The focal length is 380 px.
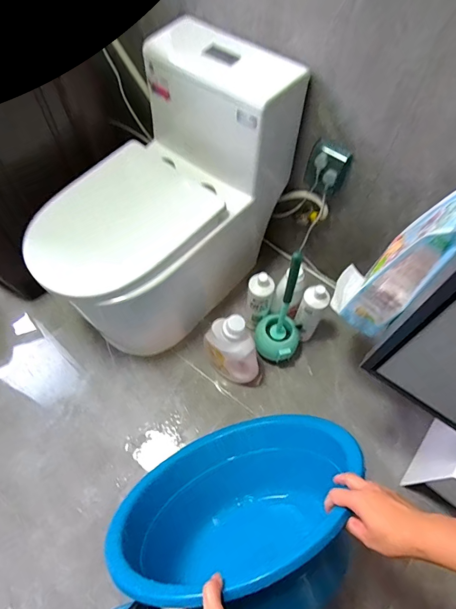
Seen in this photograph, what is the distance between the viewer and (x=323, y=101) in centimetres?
93.5

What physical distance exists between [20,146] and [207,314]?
723mm

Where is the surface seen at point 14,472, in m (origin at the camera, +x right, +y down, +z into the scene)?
(-0.598, 0.470, 1.064)

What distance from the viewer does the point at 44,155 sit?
3.296 ft

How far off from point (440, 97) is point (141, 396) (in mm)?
1072

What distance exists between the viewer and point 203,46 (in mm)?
918

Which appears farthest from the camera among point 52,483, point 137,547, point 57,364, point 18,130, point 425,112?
point 57,364

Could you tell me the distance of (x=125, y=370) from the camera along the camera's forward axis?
121.7cm

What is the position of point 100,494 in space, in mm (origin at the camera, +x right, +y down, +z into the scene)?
(-348, 520, 1042)

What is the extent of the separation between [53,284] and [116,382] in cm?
43.2

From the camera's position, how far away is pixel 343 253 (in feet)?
4.064

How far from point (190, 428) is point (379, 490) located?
28.74 inches

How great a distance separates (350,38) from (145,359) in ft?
3.297

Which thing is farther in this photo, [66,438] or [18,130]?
[66,438]

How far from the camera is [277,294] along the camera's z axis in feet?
3.741

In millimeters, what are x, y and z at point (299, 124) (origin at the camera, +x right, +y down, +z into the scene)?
(190, -475, 1005)

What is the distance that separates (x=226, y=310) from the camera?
4.351 ft

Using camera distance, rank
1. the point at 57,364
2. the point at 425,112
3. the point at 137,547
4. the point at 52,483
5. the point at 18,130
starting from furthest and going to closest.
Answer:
the point at 57,364
the point at 52,483
the point at 18,130
the point at 425,112
the point at 137,547

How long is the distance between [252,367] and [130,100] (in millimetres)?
875

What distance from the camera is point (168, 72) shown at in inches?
37.07

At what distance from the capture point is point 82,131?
3.556ft

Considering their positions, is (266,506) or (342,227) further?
(342,227)

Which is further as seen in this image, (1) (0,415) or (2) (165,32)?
(1) (0,415)
